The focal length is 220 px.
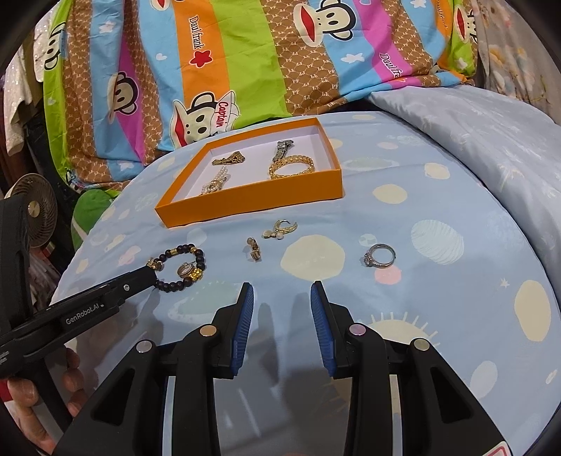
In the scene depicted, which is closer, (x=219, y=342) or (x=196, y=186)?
(x=219, y=342)

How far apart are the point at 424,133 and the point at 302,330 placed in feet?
1.227

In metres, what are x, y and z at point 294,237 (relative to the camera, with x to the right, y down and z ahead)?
(0.011, 0.002, 0.181)

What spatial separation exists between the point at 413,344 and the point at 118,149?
0.829m

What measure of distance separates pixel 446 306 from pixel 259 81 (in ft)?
1.993

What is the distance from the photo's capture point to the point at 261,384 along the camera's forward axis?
0.106 metres

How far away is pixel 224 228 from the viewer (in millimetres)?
211

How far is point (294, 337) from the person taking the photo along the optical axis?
12.4cm

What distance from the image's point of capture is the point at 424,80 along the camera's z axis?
41.6cm

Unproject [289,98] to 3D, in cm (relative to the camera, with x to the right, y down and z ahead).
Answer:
(1.9, -34.1, 46.2)

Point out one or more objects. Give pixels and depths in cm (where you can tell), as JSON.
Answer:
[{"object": "pale blue pillow", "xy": [491, 140]}, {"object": "black bead bracelet", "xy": [182, 267]}, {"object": "orange tray", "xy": [252, 202], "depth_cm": 21.2}, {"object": "silver ring", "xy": [380, 255]}, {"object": "small fan", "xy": [33, 210]}]

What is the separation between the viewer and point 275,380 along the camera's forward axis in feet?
0.348

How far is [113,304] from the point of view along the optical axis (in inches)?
4.48

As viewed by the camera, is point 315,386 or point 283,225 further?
point 283,225

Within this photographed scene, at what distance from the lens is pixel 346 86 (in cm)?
44.2

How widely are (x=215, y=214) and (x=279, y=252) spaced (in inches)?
3.68

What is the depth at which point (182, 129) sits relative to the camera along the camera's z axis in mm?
515
